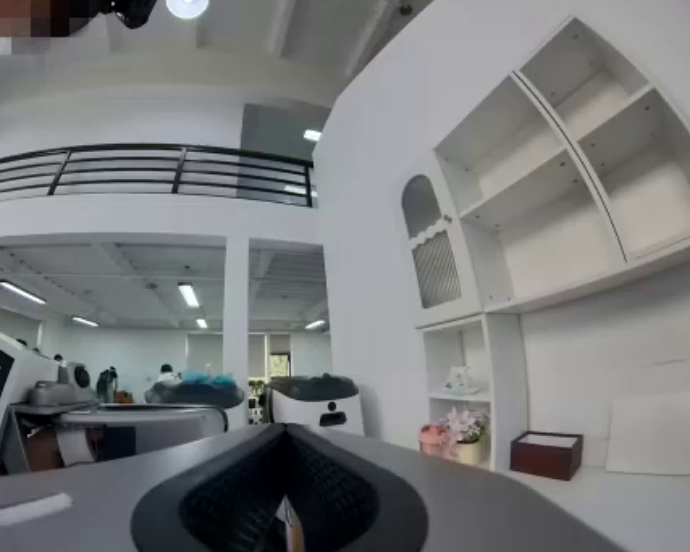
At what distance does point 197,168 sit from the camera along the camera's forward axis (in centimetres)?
247.8

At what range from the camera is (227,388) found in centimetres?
105.2

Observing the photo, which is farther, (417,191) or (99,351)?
(99,351)

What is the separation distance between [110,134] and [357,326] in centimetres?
407.9

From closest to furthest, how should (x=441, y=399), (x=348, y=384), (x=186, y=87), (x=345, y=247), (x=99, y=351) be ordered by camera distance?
(x=441, y=399), (x=348, y=384), (x=345, y=247), (x=186, y=87), (x=99, y=351)

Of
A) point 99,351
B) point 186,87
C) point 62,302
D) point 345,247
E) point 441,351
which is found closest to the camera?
point 441,351

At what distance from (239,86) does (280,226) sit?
2553 mm

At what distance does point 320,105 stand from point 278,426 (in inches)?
173.68

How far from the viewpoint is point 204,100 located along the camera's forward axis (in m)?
2.965

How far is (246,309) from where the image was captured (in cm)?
196.1

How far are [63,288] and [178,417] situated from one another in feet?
18.273

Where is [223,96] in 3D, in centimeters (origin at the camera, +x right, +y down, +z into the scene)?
(-168.9, -281.9, 299.9)

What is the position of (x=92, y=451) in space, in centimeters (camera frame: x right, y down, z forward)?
(-13.4, 9.8, 6.9)

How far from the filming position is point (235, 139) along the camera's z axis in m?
3.051

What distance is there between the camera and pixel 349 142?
210.1 cm

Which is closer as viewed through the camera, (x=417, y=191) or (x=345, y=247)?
(x=417, y=191)

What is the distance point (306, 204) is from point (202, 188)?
4.109 ft

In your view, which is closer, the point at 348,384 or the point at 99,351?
the point at 348,384

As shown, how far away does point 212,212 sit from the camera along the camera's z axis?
6.988 feet

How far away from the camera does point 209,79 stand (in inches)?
109.56

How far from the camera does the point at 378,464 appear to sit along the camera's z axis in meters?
0.071

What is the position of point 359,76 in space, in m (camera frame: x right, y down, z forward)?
(0.213, -1.833, 1.977)

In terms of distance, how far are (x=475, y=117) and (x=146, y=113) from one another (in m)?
4.198
